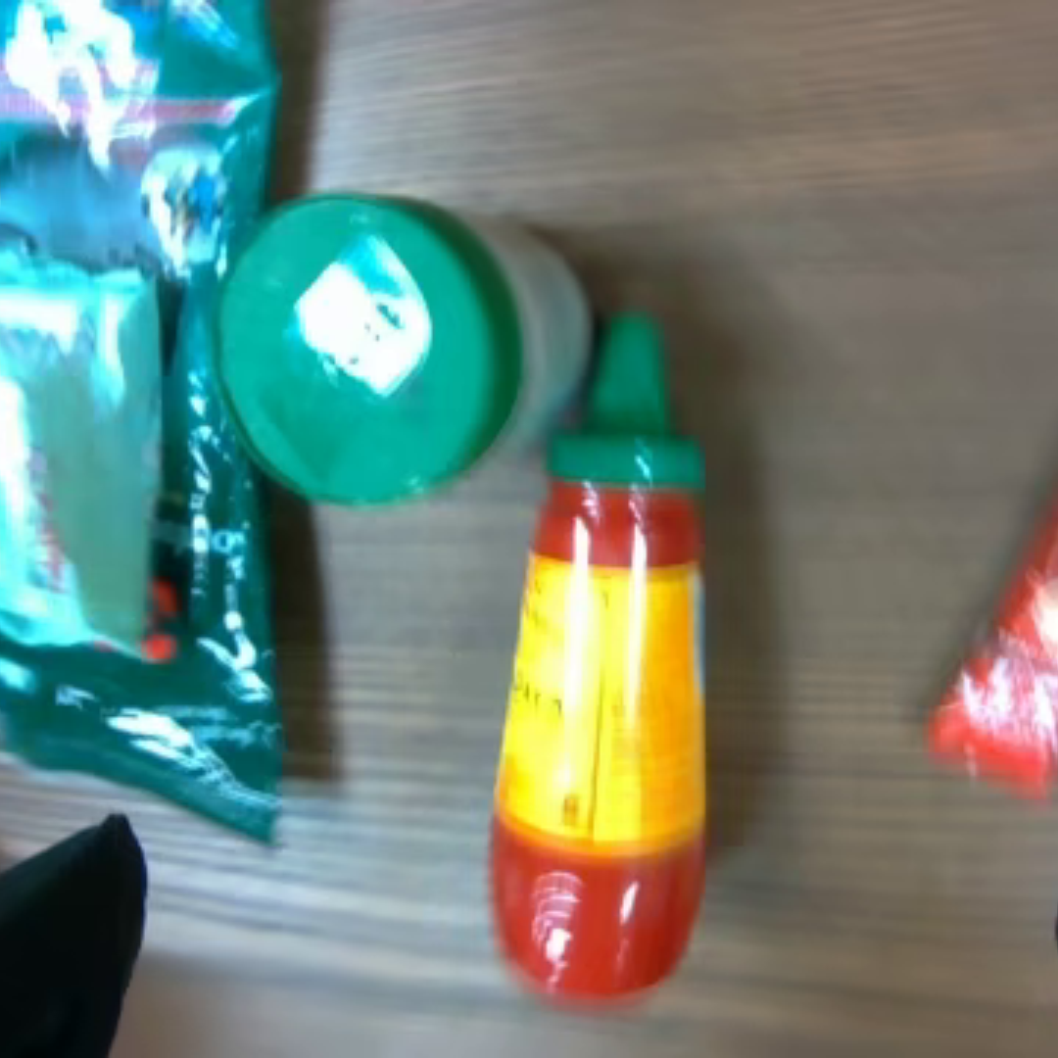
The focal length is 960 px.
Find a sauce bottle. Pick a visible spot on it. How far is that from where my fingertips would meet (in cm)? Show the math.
Where the fingertips would meet: at (600, 876), depth ≈ 9.5 cm
Sauce bottle: at (606, 739), depth ≈ 23.3 cm
Forward = object depth − fingertip depth = 23.3 − 9.5 = 13.8 cm
Right of the fingertips ≈ 0.1 cm
Down from the fingertips ≈ 1.7 cm
Straight-line distance = √(forward² + right² + down²) = √(13.8² + 0.1² + 1.7²) = 13.9 cm
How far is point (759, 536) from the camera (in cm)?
27.2
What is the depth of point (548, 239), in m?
0.267
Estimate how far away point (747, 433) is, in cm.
26.6
